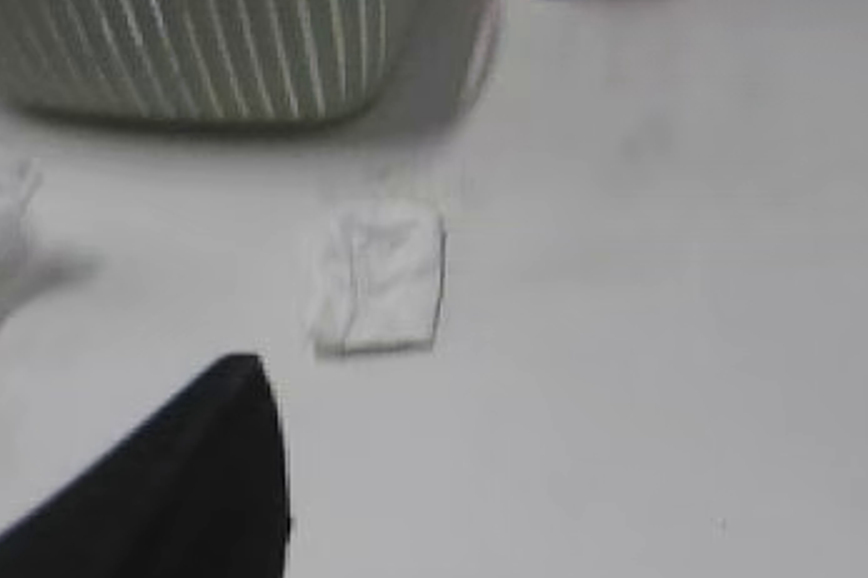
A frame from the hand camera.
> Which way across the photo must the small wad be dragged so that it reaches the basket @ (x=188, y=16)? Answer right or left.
Left
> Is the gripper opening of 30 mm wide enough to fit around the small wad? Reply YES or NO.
NO
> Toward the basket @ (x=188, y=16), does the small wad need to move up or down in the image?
Up
